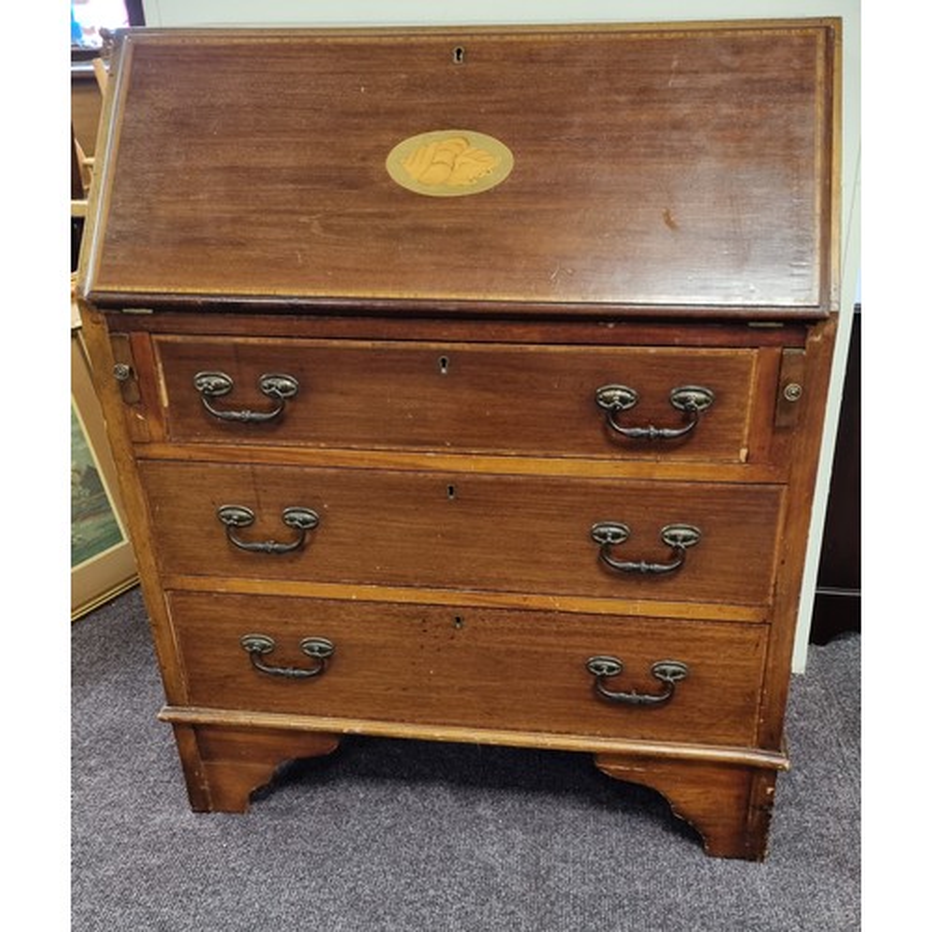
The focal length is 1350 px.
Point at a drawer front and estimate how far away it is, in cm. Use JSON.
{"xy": [465, 528], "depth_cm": 146.8}
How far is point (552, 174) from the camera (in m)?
1.401
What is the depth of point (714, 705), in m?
1.518
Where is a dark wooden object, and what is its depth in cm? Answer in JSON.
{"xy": [476, 386], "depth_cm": 139.5}
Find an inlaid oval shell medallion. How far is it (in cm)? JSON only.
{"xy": [450, 163], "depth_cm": 141.6}
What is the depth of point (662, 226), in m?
1.368
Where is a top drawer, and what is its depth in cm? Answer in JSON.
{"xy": [463, 397], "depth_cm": 140.2}
